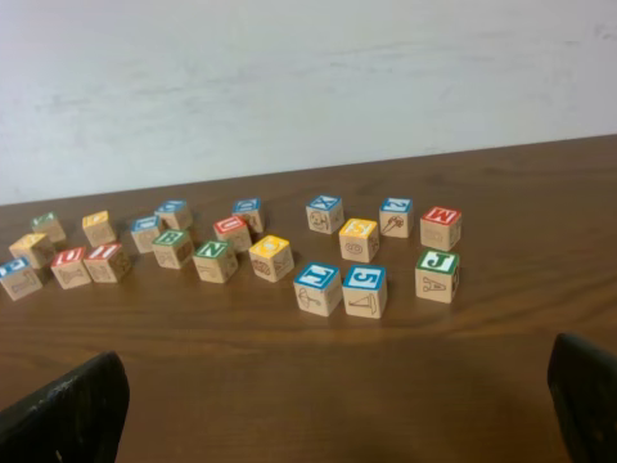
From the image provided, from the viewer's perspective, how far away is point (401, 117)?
0.567 m

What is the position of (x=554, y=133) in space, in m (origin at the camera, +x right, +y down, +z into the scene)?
(0.340, -0.136, 0.558)

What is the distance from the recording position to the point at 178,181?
653 millimetres

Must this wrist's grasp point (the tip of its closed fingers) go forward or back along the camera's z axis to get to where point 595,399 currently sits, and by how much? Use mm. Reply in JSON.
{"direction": "back", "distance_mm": 19}

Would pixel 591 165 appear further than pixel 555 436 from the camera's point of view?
Yes

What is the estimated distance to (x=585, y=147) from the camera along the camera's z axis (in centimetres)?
53.4

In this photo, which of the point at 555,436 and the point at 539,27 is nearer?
the point at 555,436

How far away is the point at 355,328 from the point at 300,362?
5.2 cm

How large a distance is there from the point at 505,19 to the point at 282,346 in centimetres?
46.1

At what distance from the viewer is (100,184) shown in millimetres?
667

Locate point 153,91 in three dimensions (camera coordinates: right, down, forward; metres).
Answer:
(-0.212, -0.192, 0.579)

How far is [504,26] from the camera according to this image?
19.42 inches

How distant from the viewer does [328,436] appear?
0.258 metres

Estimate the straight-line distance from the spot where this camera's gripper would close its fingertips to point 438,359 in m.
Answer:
0.224

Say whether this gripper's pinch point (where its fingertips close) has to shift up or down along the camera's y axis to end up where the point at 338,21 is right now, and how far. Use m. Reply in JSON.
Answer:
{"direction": "up", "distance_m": 0.293}

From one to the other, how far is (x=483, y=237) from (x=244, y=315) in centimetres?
24.2

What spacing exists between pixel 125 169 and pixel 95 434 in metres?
0.628

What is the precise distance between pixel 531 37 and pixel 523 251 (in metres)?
0.293

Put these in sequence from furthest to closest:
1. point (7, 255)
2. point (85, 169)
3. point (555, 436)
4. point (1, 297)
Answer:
point (85, 169) > point (7, 255) > point (1, 297) > point (555, 436)

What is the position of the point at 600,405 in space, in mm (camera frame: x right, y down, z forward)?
(54, 32, 75)

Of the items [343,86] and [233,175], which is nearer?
[343,86]

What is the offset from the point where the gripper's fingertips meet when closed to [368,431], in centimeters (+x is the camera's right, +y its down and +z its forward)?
(3.3, 9.0, 16.2)

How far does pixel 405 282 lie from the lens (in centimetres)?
36.9

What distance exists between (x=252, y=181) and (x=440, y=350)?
393 mm

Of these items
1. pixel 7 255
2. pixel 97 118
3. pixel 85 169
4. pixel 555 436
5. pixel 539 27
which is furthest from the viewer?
pixel 85 169

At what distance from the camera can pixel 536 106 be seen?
54.1 centimetres

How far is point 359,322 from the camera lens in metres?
0.338
